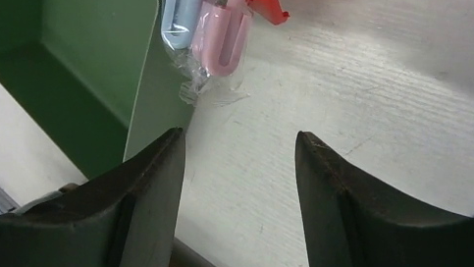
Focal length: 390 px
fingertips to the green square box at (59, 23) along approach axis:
18.8 centimetres
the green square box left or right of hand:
Left
